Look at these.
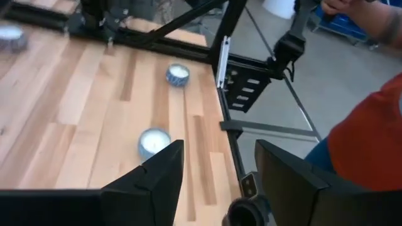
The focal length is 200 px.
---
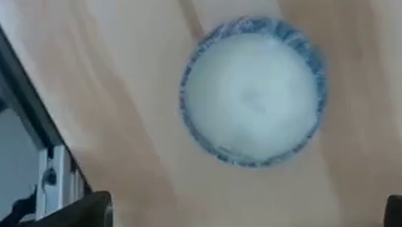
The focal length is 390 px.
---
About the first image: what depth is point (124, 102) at 47.5 centimetres from the camera.
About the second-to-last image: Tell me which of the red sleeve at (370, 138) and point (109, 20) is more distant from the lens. Farther: point (109, 20)
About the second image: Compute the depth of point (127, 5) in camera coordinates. 18.2 centimetres.
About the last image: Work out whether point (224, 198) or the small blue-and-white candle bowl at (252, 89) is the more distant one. Looks like point (224, 198).
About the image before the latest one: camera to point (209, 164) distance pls 44.3 centimetres from the camera.
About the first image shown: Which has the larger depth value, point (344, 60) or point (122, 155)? I'd go with point (344, 60).
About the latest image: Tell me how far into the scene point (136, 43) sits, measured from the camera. Around 18.8 centimetres.
